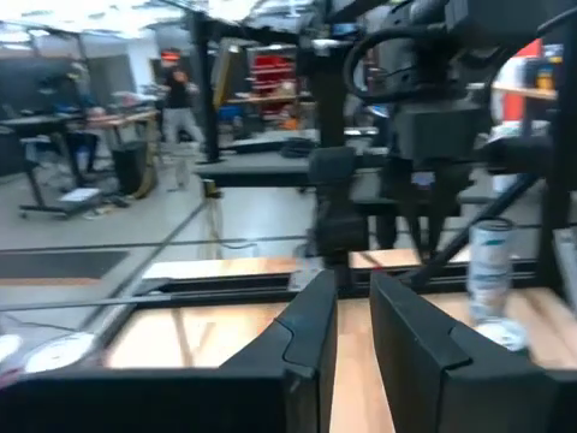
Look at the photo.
1. Check which of point 143,118 and point 381,330 is farther from the camera.
point 143,118
2. Check which of point 122,262 and point 16,65 is farther from the camera.
point 16,65
3. Check which of point 59,128 and point 541,307 is farther from the camera.
point 59,128
4. Give me the direct distance from point 122,262 to point 381,330. Round it.
about 3.1 m
